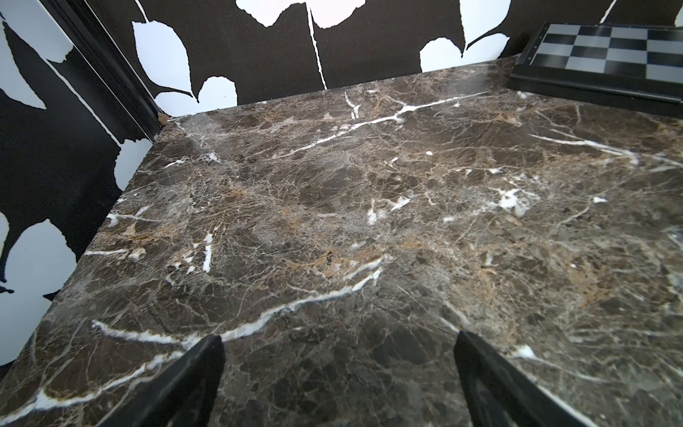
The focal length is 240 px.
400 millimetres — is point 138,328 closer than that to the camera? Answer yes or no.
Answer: Yes
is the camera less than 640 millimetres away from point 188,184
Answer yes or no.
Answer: Yes
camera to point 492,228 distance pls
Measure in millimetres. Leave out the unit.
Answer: 190
